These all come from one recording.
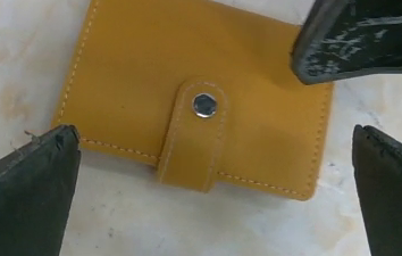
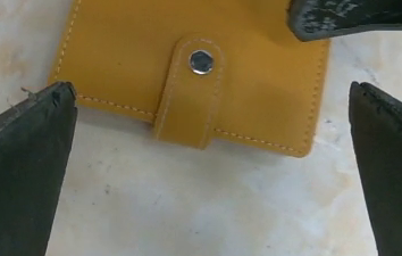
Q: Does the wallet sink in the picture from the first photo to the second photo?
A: No
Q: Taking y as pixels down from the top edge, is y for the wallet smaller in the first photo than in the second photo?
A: No
